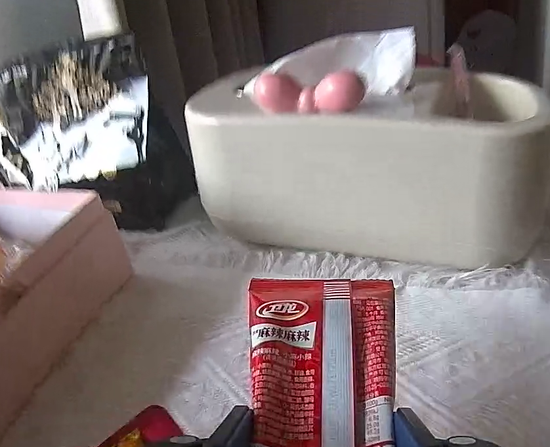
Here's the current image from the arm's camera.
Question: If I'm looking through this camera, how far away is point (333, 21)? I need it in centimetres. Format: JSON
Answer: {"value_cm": 79.2}

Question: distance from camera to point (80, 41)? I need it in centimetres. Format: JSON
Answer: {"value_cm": 34.3}

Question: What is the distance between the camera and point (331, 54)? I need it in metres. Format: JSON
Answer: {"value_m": 0.313}

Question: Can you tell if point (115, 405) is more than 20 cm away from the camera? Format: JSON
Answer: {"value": true}

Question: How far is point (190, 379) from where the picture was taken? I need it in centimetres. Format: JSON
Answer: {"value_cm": 24.9}

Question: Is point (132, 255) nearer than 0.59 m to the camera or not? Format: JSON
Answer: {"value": true}

